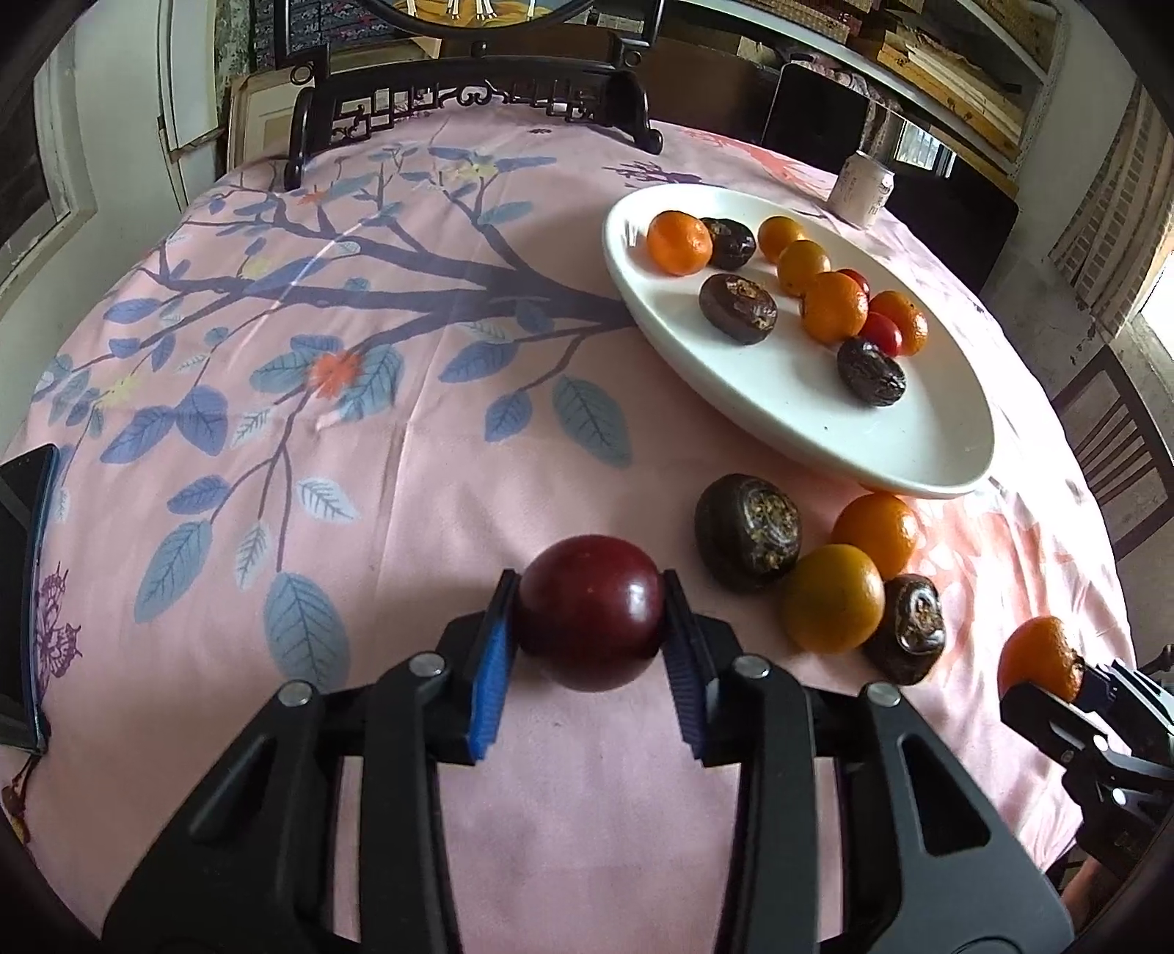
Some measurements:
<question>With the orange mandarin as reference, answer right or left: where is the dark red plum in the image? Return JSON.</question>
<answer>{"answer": "left"}</answer>
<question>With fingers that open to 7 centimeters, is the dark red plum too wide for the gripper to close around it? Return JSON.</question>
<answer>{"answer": false}</answer>
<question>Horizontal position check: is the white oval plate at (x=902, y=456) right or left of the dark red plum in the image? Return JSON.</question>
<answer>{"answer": "right"}</answer>
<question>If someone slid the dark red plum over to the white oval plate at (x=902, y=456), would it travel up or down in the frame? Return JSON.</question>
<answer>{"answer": "up"}</answer>
